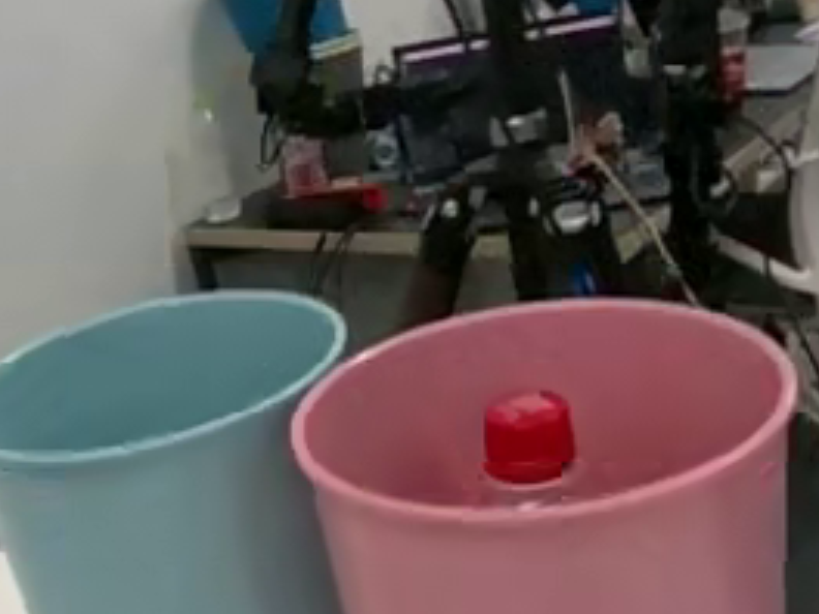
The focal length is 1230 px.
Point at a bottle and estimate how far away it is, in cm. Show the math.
Position in the image: (528, 451)
Endpoints: (485, 449), (575, 449)
Apparent size = 575 − 485 = 90 px
Real size ≈ 3.0 cm
Depth = focal length × real size / apparent size = 1230 × 3.0 / 90 = 41.0 cm
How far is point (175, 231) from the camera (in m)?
2.043
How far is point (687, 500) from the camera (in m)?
0.338
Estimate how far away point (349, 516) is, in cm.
37.5
